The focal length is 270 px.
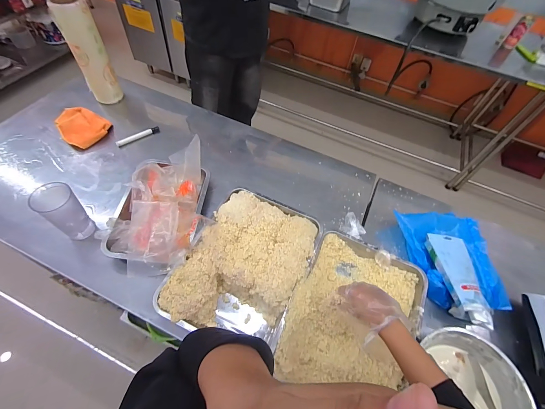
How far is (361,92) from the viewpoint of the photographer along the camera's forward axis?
251.6cm

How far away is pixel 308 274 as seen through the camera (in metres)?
0.657

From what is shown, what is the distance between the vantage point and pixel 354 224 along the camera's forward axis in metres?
0.784

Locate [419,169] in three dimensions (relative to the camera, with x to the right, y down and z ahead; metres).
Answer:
(1.218, -0.287, 2.260)

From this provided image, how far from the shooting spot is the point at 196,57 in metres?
1.238

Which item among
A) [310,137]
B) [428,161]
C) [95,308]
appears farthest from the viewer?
[310,137]

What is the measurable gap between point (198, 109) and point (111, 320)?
1.252 m

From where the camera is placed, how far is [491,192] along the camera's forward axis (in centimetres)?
198.2

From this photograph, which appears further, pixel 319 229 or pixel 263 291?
pixel 319 229

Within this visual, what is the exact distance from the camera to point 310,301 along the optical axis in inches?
24.19

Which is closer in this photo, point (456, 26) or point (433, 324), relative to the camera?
point (433, 324)

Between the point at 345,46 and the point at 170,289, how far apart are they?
8.097 feet

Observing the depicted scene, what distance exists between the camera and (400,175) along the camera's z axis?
2354 millimetres

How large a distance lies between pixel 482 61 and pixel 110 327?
2.680 metres

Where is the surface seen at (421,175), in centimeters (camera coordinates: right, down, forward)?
(123.4, -24.1, 225.8)

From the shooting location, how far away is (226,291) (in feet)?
2.150

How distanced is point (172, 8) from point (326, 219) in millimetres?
1986

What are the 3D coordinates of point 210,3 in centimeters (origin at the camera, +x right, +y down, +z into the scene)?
(-24.3, -78.3, 106.7)

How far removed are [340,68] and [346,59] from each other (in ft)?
0.329

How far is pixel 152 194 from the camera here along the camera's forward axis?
2.296 ft

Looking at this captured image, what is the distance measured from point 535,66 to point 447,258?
155.1 cm

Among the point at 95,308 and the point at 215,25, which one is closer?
the point at 215,25

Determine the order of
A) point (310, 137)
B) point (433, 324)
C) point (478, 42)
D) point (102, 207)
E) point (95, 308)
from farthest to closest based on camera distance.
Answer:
point (310, 137) > point (478, 42) > point (95, 308) > point (102, 207) > point (433, 324)
